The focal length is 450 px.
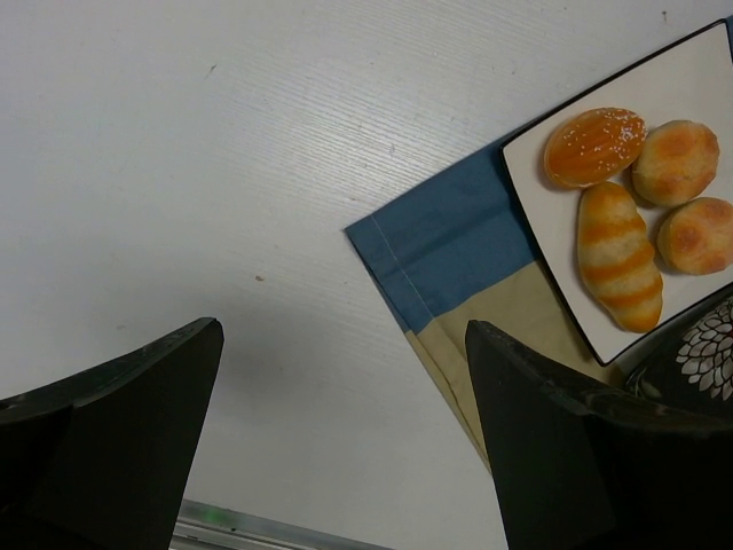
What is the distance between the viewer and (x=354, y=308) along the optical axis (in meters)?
0.386

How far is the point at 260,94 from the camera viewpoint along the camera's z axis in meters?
0.357

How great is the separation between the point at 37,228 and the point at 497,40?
403 mm

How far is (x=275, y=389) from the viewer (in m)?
0.390

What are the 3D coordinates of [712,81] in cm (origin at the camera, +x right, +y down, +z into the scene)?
(29.7, -16.5, 37.2)

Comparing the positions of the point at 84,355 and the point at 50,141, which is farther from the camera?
the point at 84,355

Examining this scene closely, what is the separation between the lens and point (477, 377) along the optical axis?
141 millimetres

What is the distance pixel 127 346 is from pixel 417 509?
0.298m

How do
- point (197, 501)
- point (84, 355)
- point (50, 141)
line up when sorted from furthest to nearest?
1. point (197, 501)
2. point (84, 355)
3. point (50, 141)

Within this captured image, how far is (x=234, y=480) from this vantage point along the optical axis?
0.398 meters

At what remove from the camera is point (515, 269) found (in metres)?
0.389

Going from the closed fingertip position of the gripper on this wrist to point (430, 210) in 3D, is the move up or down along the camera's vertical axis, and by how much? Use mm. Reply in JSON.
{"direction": "up", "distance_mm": 74}

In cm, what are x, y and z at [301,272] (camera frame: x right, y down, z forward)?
(-4.7, -0.6, 37.8)

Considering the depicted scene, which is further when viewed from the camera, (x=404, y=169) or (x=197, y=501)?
(x=197, y=501)

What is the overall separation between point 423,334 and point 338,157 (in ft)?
0.543

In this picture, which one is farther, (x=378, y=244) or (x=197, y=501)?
(x=197, y=501)

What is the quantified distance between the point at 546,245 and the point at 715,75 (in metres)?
0.197

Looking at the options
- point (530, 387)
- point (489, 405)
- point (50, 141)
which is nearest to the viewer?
point (530, 387)

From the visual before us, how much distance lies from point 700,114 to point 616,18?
0.107m

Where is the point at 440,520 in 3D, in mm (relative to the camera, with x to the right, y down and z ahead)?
(78, 228, 422)

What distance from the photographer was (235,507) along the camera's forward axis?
0.402 meters

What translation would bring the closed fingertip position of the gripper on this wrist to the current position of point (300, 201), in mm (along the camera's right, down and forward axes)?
(-42, -81, 221)

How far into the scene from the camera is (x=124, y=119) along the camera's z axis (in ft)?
1.148

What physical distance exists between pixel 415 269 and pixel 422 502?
22.0 centimetres

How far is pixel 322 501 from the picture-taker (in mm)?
409

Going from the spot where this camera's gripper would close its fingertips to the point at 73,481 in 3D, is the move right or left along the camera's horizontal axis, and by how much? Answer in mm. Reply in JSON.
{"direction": "left", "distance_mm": 42}

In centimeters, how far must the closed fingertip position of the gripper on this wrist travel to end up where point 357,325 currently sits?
24.0
